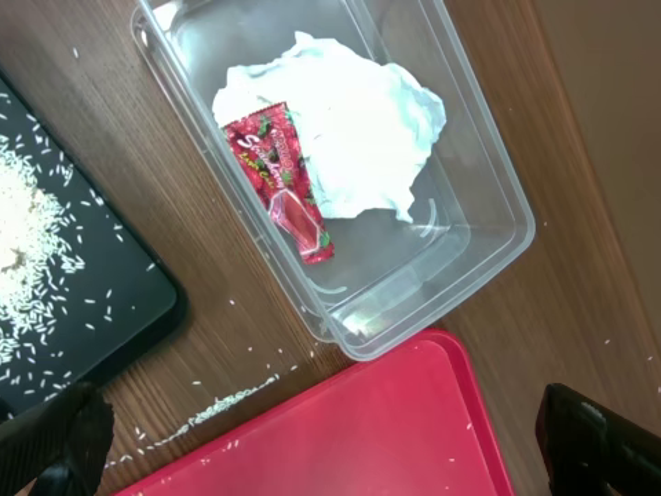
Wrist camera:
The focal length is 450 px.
In this photo, of the crumpled white paper napkin near [358, 131] and the spot at [58, 160], the one closer to the camera is the spot at [58, 160].
In this photo, of the spot at [511, 324] and the spot at [58, 267], the one closer to the camera is the spot at [58, 267].
In this photo, of the spot at [332, 226] and the spot at [492, 301], the one closer to the camera is the spot at [332, 226].
